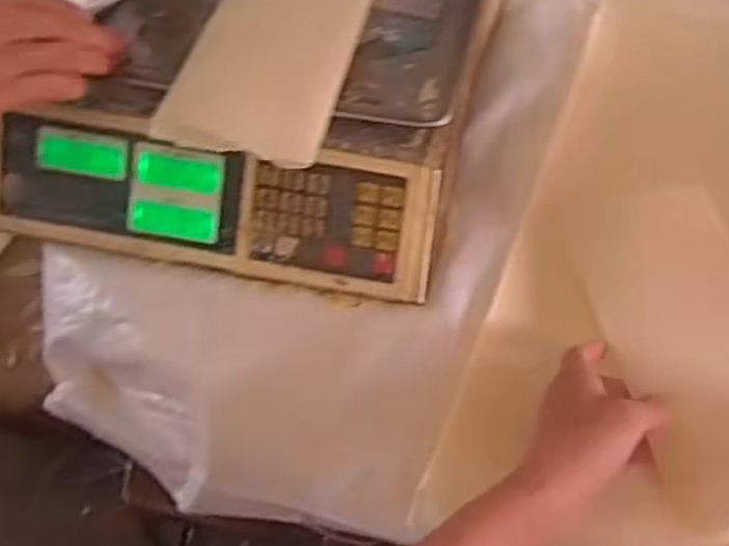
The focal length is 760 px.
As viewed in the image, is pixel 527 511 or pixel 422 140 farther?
pixel 422 140

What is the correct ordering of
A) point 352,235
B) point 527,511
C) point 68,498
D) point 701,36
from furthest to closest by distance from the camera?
point 68,498 → point 701,36 → point 352,235 → point 527,511

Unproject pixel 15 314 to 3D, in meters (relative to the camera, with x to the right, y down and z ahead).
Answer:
(-0.278, 0.032, 0.721)

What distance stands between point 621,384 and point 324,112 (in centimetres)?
26.7

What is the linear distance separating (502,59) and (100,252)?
34.3 cm

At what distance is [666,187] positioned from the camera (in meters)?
0.564

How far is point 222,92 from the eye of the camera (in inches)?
20.29

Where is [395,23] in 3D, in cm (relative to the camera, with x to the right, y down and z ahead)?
(2.7, -18.8, 57.1)

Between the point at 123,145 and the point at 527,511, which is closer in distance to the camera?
the point at 527,511

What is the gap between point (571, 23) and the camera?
2.096 feet

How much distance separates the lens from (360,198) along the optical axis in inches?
21.28

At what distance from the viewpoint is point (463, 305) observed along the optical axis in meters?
0.544

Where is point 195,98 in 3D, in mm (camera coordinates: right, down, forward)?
(-100, -112, 513)

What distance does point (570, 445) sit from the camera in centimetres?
39.6

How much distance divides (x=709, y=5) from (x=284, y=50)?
1.305 ft

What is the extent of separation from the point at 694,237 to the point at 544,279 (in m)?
0.119

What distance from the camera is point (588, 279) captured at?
1.732 feet

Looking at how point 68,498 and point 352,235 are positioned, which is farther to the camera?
point 68,498

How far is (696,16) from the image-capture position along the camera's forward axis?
2.088ft

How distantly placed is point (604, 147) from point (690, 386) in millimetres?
213

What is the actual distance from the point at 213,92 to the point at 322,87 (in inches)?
2.65

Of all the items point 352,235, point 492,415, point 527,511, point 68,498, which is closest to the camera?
point 527,511

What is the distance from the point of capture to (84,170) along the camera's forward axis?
23.27 inches
